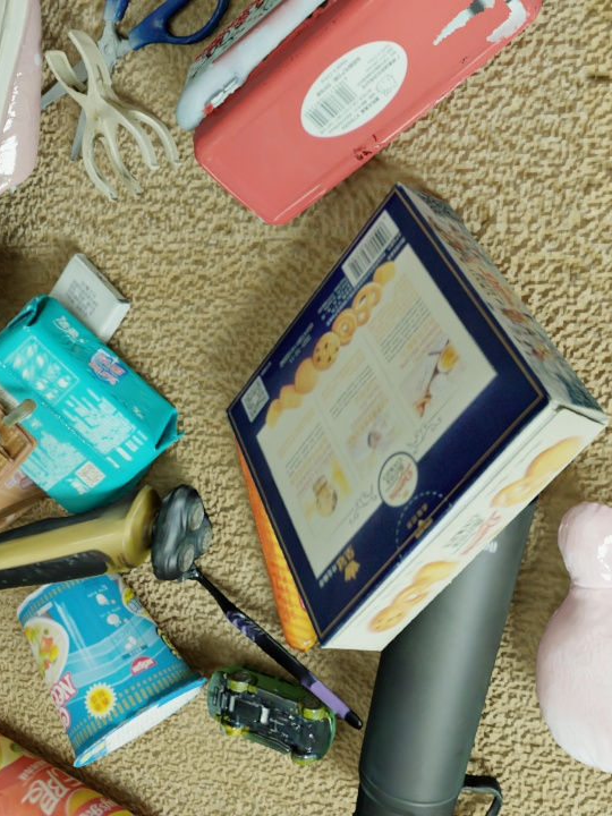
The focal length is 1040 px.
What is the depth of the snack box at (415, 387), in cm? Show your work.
Edges: (548, 336), (276, 611)
True size across the line of sight ≈ 20.5 cm
Apparent size = √((548 − 276)² + (611 − 336)²) = 387 px
Distance = focal length × true size ÷ apparent size = 1040 × 20.5 ÷ 387 = 55.1 cm
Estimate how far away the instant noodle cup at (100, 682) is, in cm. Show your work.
Edges: (47, 584), (131, 741)
True size across the line of sight ≈ 12.0 cm
Apparent size = √((131 − 47)² + (741 − 584)²) = 178 px
Distance = focal length × true size ÷ apparent size = 1040 × 12.0 ÷ 178 = 70.1 cm
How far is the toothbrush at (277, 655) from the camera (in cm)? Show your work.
Edges: (191, 573), (359, 728)
True size across the line of sight ≈ 14.6 cm
Apparent size = √((359 − 191)² + (728 − 573)²) = 229 px
Distance = focal length × true size ÷ apparent size = 1040 × 14.6 ÷ 229 = 66.3 cm
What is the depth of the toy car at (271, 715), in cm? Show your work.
Edges: (206, 686), (333, 738)
True size across the line of sight ≈ 8.9 cm
Apparent size = √((333 − 206)² + (738 − 686)²) = 137 px
Distance = focal length × true size ÷ apparent size = 1040 × 8.9 ÷ 137 = 67.6 cm
